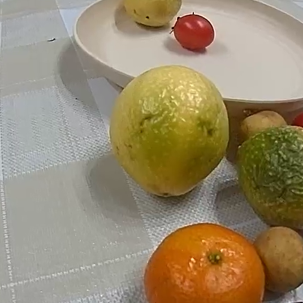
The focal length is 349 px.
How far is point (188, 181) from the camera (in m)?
0.14
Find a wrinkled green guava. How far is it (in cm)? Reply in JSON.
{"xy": [293, 178], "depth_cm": 12.5}
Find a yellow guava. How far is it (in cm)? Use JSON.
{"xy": [169, 130], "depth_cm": 13.0}
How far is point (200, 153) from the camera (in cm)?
13.4
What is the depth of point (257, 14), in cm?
27.8
